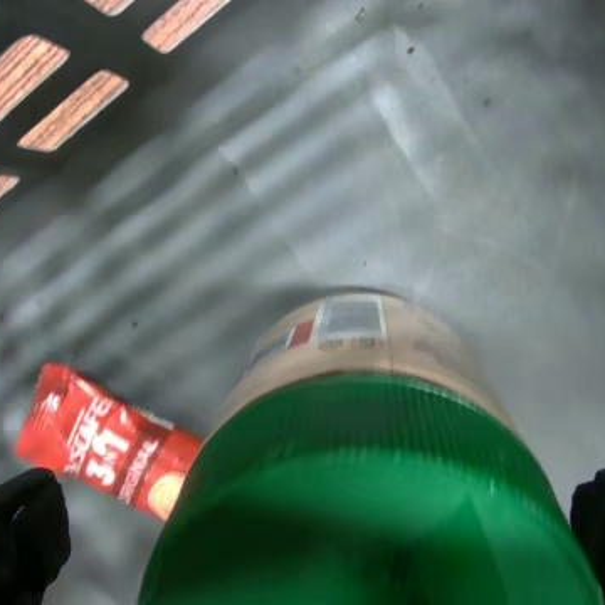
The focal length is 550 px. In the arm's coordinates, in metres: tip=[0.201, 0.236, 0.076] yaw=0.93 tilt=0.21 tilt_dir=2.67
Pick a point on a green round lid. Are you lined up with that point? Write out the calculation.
Green round lid: pixel (368, 496)
Spot straight below the gripper: (331, 371)
Offset right in the picture ≈ 0.007 m
Offset up in the picture ≈ 0.015 m (measured parallel to the ground, though from here the point appears below the landing spot)
Picture right, in the arm's axes = (cos(yaw), sin(yaw)) = (cos(0.93), sin(0.93)) = (0.598, 0.802)
Picture up, in the arm's axes = (-sin(yaw), cos(yaw)) = (-0.802, 0.598)
Move = offset right · picture right + offset up · picture up = 0.007 · (0.598, 0.802) + 0.015 · (-0.802, 0.598) = (-0.008, 0.015) m
Target = tip + move = (0.201, 0.236) + (-0.008, 0.015) = (0.193, 0.251) m
Length of the move = √((-0.008)² + 0.015²) = 0.017 m
Lined up (within 0.02 m)? 0.017 < 0.02, so yes
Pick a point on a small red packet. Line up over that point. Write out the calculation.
Small red packet: pixel (96, 439)
Spot straight below the gripper: (331, 371)
Offset right in the picture ≈ -0.066 m
Offset up in the picture ≈ -0.020 m
Picture right, in the arm's axes = (cos(yaw), sin(yaw)) = (cos(0.93), sin(0.93)) = (0.598, 0.802)
Picture up, in the arm's axes = (-sin(yaw), cos(yaw)) = (-0.802, 0.598)
Move = offset right · picture right + offset up · picture up = -0.066 · (0.598, 0.802) + (-0.020) · (-0.802, 0.598) = (-0.023, -0.065) m
Target = tip + move = (0.201, 0.236) + (-0.023, -0.065) = (0.178, 0.171) m
Length of the move = √((-0.023)² + (-0.065)²) = 0.069 m
Lined up before the move (within 0.02 m)? 0.069 ≥ 0.02, so no
